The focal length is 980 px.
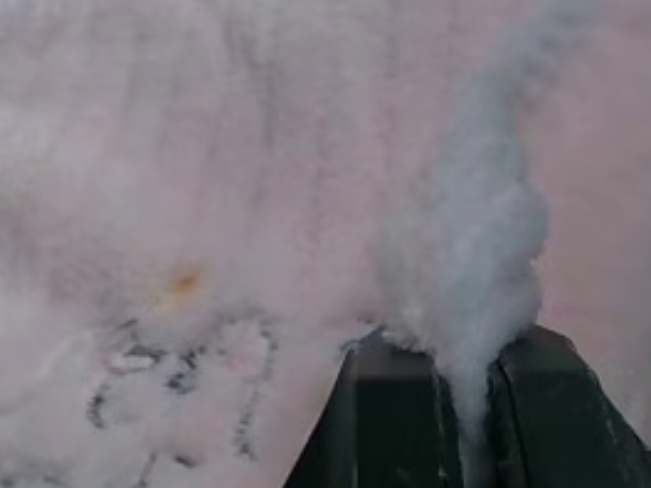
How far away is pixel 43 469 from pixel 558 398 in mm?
64

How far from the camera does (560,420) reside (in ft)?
0.233

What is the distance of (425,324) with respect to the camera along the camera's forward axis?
0.079 metres

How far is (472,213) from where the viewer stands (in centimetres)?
8.7

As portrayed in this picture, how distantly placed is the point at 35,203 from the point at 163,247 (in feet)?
0.074

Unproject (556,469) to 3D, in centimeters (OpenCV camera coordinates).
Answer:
(1.6, 1.6, 6.7)

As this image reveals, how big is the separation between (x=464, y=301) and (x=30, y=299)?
0.223 feet

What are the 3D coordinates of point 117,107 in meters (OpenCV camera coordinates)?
(-0.029, -0.019, 0.138)

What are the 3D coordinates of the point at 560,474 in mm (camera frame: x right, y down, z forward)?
(16, 16, 67)

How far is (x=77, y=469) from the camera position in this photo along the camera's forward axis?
0.110 meters

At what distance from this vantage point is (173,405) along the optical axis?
0.109 m

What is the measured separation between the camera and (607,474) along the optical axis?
6.7cm

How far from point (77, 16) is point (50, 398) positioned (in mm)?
64

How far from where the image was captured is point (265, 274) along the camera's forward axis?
0.115m

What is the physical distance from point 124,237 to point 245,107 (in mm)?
24

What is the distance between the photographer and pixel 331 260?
0.113 m

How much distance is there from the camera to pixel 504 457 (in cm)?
7.0
